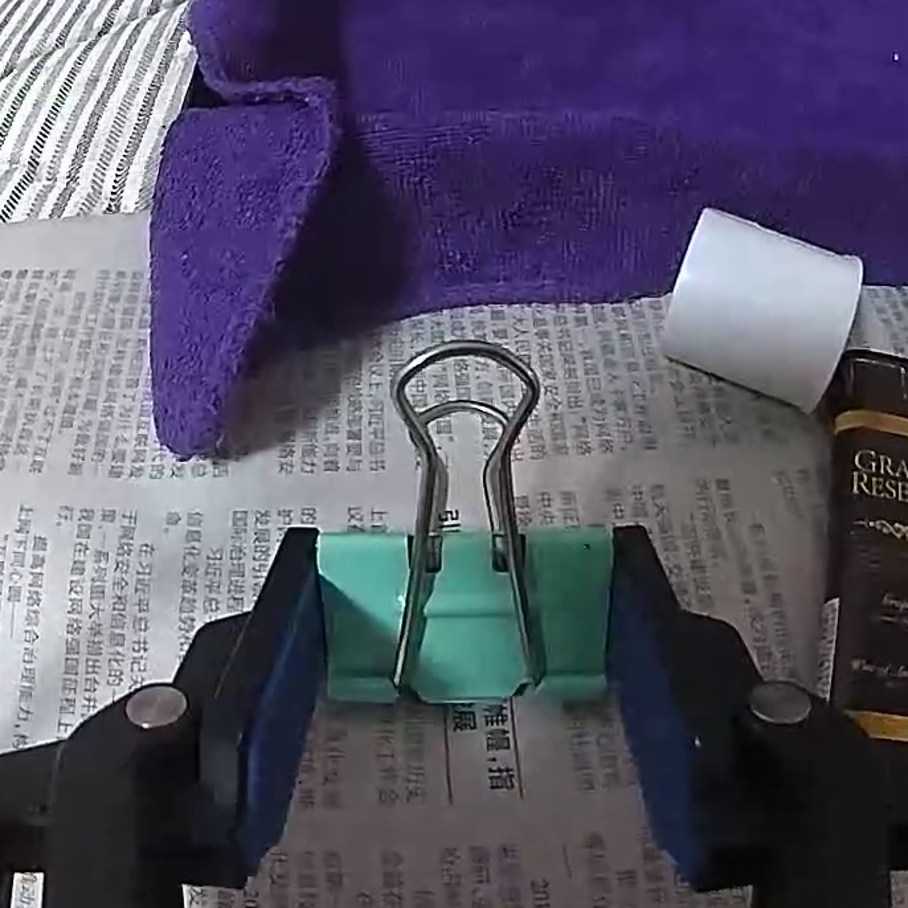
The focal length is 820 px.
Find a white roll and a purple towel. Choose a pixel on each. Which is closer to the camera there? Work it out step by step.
White roll: pixel (760, 306), depth ≈ 12.9 cm
Purple towel: pixel (489, 61), depth ≈ 21.0 cm
Compare the depths: 12.9 < 21.0
Answer: white roll
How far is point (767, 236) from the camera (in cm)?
13.4
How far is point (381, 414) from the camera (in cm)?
14.5
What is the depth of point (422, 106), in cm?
19.7
